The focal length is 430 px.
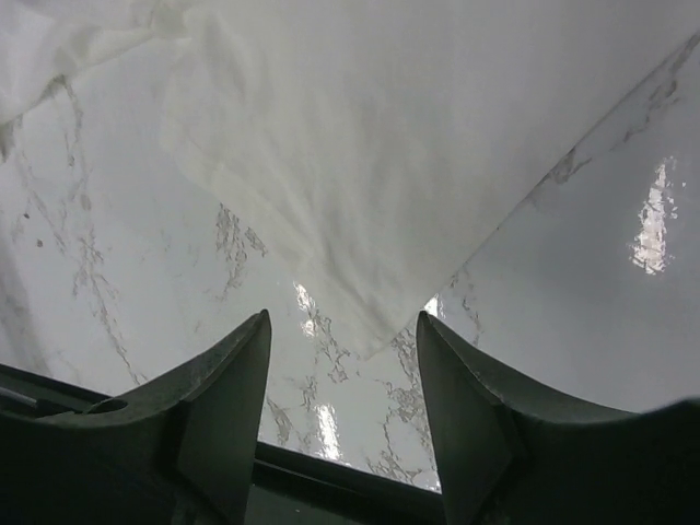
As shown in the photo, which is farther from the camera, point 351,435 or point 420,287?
point 351,435

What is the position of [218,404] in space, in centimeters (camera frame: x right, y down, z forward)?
(-2.7, 2.9, 8.9)

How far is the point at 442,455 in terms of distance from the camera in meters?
0.112

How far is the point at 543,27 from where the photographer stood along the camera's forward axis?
0.465 feet

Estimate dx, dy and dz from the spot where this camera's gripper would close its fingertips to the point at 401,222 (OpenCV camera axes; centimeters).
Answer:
(2.5, -3.9, 3.8)

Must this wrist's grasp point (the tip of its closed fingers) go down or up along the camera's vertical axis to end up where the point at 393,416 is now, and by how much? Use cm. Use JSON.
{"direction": "down", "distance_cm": 5.8}

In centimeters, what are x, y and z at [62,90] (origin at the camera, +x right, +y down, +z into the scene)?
(-19.3, -11.7, 28.6)

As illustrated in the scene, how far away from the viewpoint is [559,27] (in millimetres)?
139

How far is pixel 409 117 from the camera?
0.173m

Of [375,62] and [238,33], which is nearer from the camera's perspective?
[375,62]

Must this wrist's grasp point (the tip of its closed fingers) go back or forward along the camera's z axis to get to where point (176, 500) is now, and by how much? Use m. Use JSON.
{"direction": "back", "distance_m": 0.080}

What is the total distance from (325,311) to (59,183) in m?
0.243

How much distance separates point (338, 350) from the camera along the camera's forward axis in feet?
0.742

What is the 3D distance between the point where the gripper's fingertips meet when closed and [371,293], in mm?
58

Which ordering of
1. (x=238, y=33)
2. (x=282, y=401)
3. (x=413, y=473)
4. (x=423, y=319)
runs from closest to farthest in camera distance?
(x=423, y=319) → (x=238, y=33) → (x=413, y=473) → (x=282, y=401)

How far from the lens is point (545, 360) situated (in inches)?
6.77

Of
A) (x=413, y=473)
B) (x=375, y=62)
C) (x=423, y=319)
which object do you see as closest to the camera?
(x=423, y=319)

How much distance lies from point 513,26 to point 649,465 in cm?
14.9

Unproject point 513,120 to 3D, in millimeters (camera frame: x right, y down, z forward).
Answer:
(60, -52, 154)

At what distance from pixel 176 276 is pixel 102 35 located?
15.0 cm

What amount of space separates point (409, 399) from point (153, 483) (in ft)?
0.543

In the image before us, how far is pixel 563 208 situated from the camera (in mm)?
154

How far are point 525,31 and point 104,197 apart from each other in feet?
0.909

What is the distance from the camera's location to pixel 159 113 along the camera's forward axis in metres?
0.245

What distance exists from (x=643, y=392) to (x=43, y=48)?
385 mm

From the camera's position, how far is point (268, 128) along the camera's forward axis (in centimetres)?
20.9

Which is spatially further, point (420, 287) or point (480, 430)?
point (420, 287)
